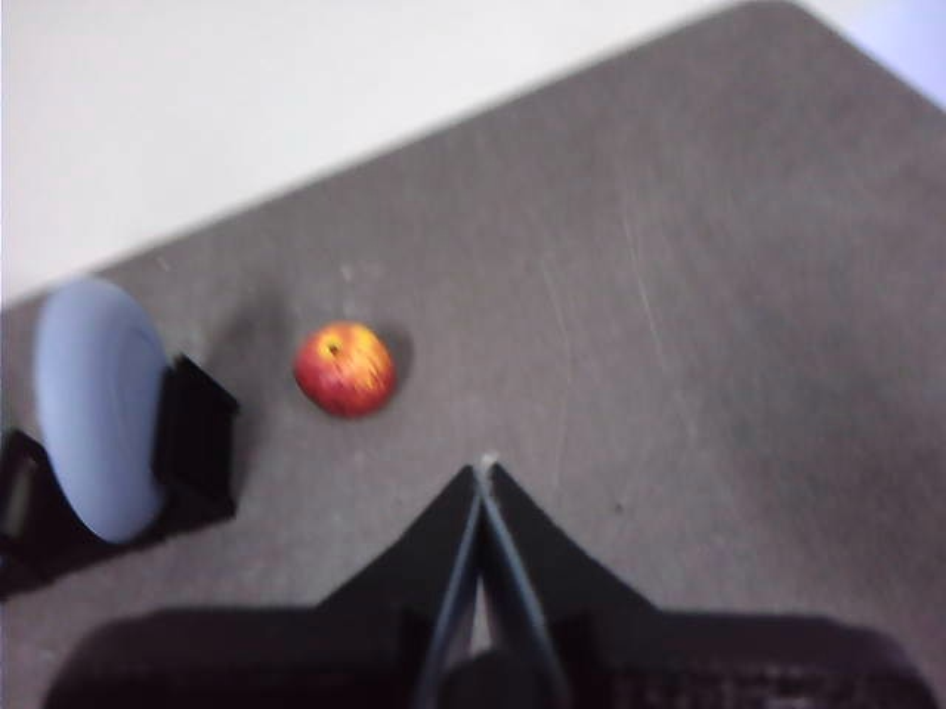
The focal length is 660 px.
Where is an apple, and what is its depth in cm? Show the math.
Position in the image: (343, 368)
Endpoints: (311, 334), (382, 405)
Apparent size = √((382 − 311)² + (405 − 334)²) = 100 px
Real size ≈ 7.9 cm
Depth = focal length × real size / apparent size = 660 × 7.9 / 100 = 52.1 cm
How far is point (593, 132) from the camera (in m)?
0.673
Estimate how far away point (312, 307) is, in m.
0.641
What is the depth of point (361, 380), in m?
0.504
